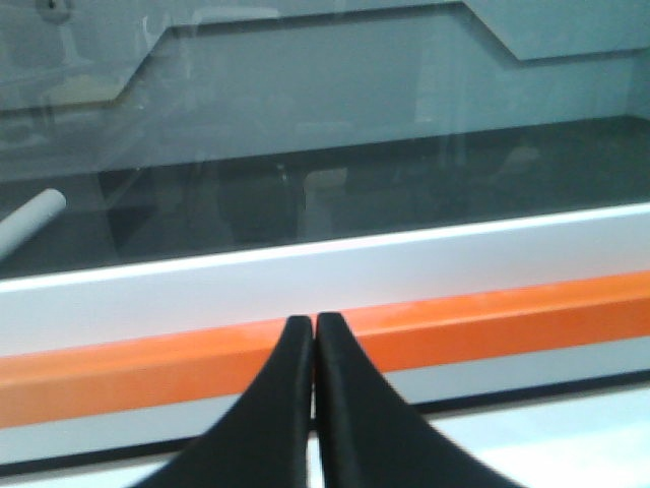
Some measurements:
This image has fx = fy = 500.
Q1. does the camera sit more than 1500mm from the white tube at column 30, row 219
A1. no

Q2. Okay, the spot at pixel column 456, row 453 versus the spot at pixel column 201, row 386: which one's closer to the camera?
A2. the spot at pixel column 456, row 453

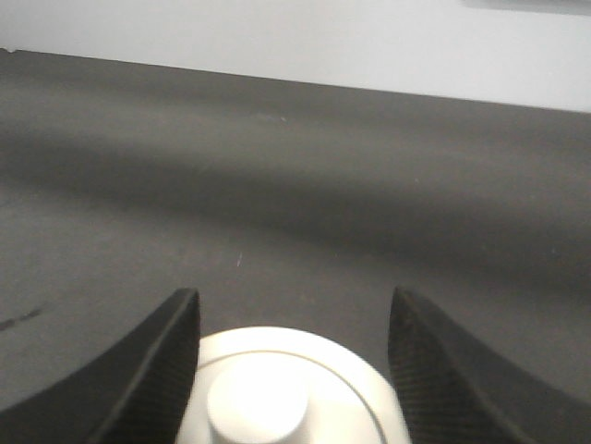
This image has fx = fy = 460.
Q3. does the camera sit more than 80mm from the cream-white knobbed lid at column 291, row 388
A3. yes

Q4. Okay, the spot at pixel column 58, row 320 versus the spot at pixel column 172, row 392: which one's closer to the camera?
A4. the spot at pixel column 172, row 392

